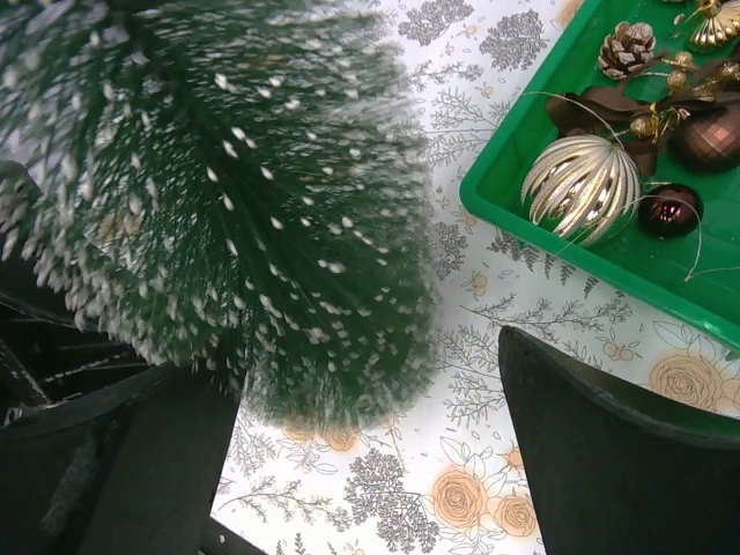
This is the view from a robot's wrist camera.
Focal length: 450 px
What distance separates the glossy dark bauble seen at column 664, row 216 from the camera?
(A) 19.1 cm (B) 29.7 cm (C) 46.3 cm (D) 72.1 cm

(B) 29.7 cm

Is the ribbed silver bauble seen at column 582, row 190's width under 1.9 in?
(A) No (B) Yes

(A) No

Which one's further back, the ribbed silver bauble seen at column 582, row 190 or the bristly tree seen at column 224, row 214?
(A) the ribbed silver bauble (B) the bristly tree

(A) the ribbed silver bauble

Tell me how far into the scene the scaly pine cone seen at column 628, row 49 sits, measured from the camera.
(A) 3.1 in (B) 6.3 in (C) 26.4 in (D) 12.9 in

(D) 12.9 in

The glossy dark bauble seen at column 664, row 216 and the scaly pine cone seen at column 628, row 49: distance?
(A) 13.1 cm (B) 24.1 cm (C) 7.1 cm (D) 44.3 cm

(A) 13.1 cm

